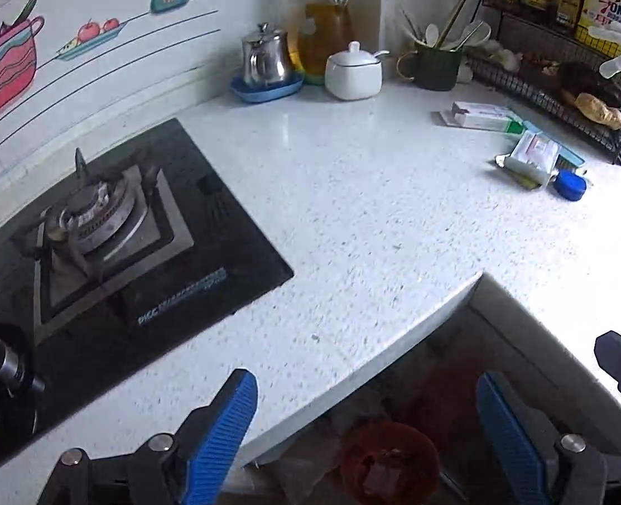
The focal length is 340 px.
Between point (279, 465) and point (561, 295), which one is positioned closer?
point (561, 295)

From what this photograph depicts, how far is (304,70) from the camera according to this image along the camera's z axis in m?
0.556

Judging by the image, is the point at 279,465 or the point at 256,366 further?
the point at 279,465

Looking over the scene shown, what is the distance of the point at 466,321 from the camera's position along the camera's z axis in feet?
1.046

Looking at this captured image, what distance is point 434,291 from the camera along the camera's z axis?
0.257 metres

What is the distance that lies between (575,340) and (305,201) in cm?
28.5

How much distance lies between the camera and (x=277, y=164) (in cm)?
39.0

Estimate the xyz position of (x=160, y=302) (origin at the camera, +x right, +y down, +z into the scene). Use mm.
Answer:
(-129, 40, 267)

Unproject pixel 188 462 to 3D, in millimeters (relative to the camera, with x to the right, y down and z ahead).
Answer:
(-31, 48, 66)

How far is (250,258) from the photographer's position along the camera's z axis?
0.955ft

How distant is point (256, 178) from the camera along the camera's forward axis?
0.375 metres

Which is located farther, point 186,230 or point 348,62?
point 348,62

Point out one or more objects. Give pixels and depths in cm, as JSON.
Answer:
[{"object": "flat white box", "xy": [480, 115], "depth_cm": 41.5}, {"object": "white countertop", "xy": [359, 207], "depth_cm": 32.9}, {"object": "utensil mug", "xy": [434, 62], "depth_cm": 48.7}, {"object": "black gas hob", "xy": [102, 253], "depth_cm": 30.4}, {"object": "oil jar", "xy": [326, 18], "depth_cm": 47.9}, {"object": "white sugar bowl", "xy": [353, 71], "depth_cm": 45.4}]

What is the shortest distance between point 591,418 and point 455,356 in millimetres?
199

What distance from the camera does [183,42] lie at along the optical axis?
46.9 centimetres

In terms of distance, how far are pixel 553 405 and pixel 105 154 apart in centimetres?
67.9

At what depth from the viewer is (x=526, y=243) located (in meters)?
0.282

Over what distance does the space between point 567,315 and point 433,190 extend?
0.617 ft
